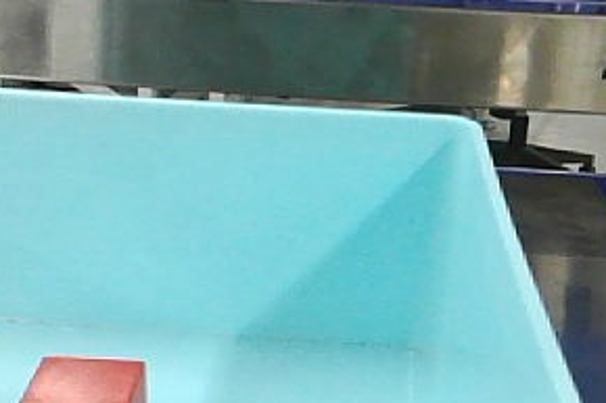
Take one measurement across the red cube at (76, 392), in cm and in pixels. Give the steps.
Physical span ~ 3.6 cm
Opposite edges: (25, 389), (146, 397)
Span in pixels = sqrt((146 - 25)**2 + (397 - 389)**2) = 121 px
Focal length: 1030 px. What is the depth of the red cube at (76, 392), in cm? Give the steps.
Depth = focal length * physical span / span in pixels = 1030 * 3.6 / 121 = 30.6 cm
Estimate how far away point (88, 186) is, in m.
0.415
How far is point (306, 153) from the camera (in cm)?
40.4
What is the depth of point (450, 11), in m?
0.596
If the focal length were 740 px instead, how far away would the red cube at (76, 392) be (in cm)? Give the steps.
Depth = focal length * physical span / span in pixels = 740 * 3.6 / 121 = 22.0 cm
